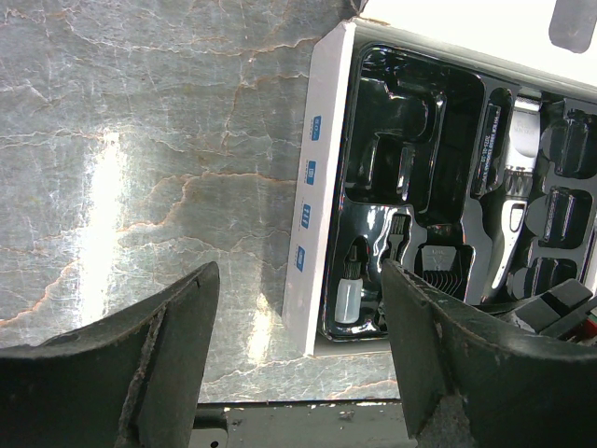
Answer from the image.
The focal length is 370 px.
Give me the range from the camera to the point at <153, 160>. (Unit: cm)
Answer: 24.0 centimetres
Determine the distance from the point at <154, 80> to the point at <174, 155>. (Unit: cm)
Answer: 4.8 centimetres
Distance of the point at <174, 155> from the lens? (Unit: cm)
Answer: 24.3 centimetres
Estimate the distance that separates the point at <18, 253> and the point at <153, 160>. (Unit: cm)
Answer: 10.0 centimetres
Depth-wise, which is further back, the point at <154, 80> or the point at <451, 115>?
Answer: the point at <451, 115>
